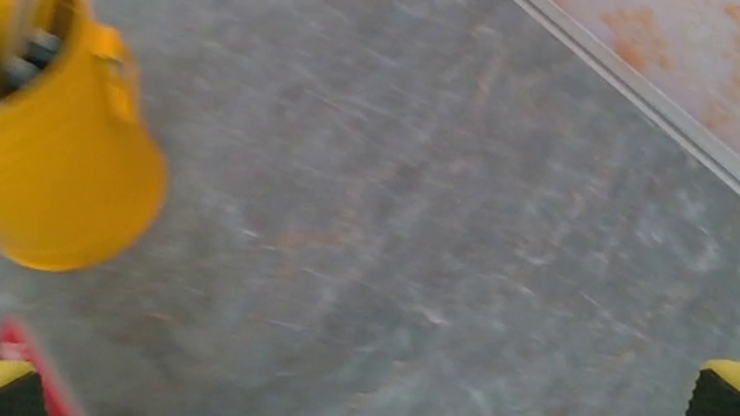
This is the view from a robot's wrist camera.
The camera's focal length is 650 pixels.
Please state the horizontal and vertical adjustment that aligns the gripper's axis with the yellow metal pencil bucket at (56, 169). 127 mm to the left, 51 mm down
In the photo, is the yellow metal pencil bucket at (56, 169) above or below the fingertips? above
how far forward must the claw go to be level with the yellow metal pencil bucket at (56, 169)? 166 mm
